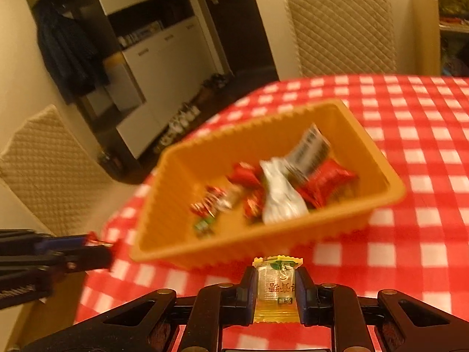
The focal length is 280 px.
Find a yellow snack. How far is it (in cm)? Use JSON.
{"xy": [275, 300], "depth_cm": 13.2}
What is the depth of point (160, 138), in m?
2.23
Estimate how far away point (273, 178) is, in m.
0.34
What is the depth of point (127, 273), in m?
0.34
